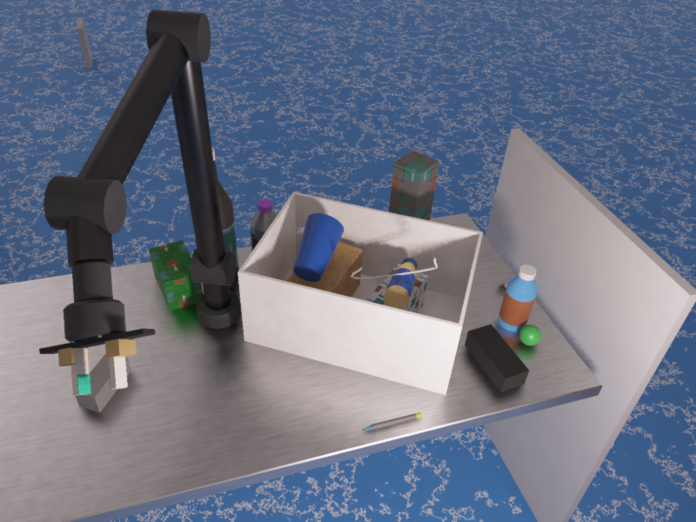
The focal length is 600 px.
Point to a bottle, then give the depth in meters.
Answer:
(401, 284), 1.043 meters

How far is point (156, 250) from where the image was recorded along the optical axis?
1.19 m

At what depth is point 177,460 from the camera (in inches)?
36.28

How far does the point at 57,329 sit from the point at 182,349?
0.794ft

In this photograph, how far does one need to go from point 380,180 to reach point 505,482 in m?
1.52

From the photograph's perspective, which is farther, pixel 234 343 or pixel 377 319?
pixel 234 343

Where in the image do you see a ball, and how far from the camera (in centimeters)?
(530, 335), 111.4 centimeters

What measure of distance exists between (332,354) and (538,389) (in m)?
0.37

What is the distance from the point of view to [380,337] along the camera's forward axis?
100.2cm

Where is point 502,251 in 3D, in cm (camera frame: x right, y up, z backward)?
(38.4, 2.3, -148.7)

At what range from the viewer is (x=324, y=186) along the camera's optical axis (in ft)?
8.82

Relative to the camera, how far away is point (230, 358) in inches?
42.56

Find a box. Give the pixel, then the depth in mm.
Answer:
[413,185], 1244 mm

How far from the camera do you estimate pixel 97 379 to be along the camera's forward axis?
3.227ft

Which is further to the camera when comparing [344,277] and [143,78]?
[344,277]

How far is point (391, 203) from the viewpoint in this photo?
1.31 metres

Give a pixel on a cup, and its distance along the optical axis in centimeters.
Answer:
[317, 246], 107.5 centimeters

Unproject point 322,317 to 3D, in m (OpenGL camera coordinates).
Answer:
(-0.043, -0.095, -1.013)

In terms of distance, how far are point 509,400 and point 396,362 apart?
0.685 feet

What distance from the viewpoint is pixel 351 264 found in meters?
1.15

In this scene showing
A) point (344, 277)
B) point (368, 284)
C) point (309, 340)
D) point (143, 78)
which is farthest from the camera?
point (368, 284)
